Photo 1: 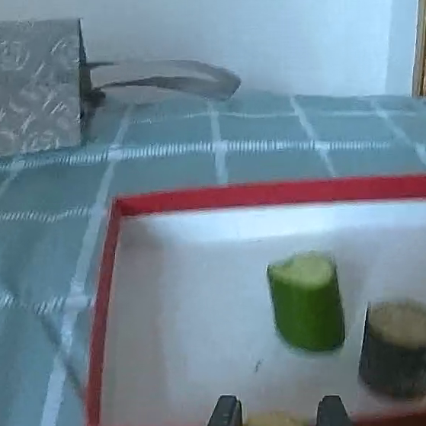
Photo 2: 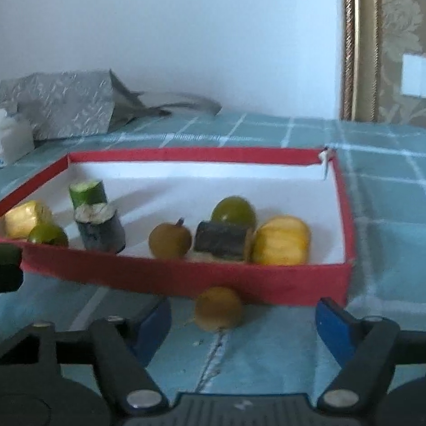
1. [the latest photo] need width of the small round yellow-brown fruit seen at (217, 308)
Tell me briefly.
Just about 0.027 meters.
